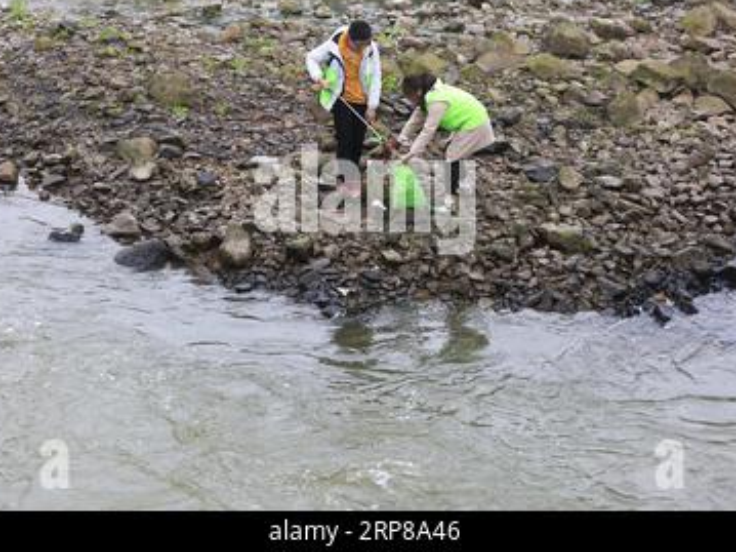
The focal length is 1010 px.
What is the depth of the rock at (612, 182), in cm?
1323.4
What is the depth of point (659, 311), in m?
11.328
